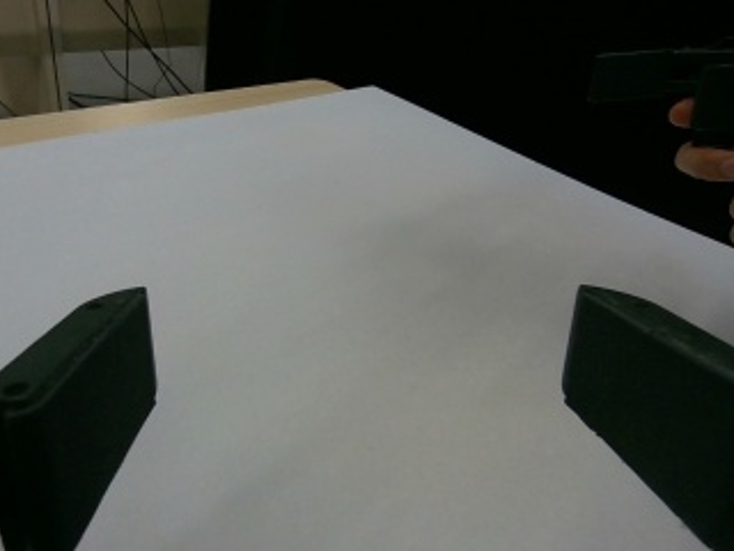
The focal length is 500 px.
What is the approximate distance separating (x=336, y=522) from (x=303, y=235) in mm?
213

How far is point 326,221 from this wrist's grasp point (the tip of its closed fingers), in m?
0.286

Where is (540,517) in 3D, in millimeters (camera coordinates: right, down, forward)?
(78, 111, 234)

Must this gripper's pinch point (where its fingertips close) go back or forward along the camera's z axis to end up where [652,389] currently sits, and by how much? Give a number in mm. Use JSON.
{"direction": "back", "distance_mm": 32}

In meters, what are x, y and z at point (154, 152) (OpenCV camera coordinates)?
(-0.183, -0.106, 0.412)

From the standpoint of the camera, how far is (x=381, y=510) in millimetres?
216

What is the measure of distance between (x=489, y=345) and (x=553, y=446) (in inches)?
2.86

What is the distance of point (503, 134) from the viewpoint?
0.986 meters

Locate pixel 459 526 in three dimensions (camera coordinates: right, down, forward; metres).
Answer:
(0.040, 0.109, 0.220)

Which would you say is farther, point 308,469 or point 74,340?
point 308,469

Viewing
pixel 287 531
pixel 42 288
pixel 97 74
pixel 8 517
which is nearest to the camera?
pixel 8 517

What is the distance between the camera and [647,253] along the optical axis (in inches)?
18.86

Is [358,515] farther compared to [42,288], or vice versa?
[42,288]

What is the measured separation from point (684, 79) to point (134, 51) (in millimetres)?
1995

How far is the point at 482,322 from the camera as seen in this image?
340 mm

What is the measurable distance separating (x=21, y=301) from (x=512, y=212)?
40.5 centimetres

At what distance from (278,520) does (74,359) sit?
16.2 cm

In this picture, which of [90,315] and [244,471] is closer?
[90,315]

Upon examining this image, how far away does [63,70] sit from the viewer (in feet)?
4.957

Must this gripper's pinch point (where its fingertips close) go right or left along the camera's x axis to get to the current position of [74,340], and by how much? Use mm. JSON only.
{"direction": "left", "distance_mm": 41}

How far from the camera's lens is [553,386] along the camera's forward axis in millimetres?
307

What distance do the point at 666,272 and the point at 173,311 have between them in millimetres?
416

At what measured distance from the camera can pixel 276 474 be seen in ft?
0.709

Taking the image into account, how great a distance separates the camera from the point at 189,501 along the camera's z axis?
196 mm

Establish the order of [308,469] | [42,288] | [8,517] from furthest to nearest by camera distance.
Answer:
[42,288]
[308,469]
[8,517]

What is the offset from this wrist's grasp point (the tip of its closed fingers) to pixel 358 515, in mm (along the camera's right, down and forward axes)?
(-3, 95, 98)

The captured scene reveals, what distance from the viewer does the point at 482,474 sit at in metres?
0.245
